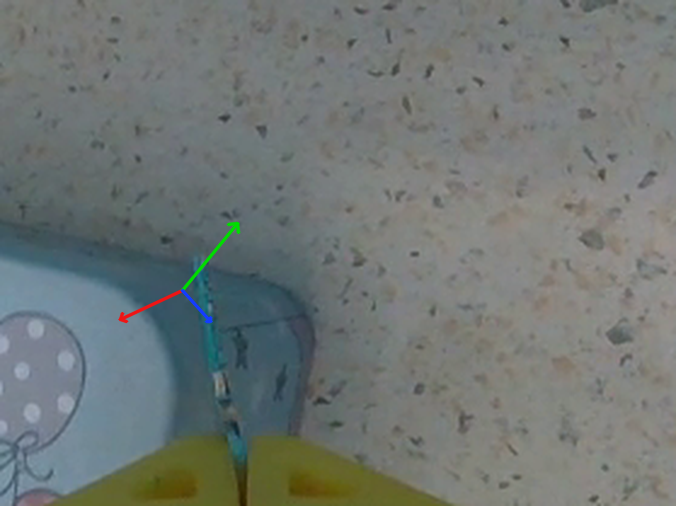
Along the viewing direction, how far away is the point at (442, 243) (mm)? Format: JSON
{"answer_mm": 184}

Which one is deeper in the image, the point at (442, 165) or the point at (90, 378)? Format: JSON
{"answer": "point at (442, 165)"}

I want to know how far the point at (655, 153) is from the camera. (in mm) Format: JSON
{"answer_mm": 176}

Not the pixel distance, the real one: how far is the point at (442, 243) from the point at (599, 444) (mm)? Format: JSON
{"answer_mm": 44}

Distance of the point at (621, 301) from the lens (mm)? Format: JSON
{"answer_mm": 177}

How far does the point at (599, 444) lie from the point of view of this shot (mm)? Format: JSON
{"answer_mm": 178}

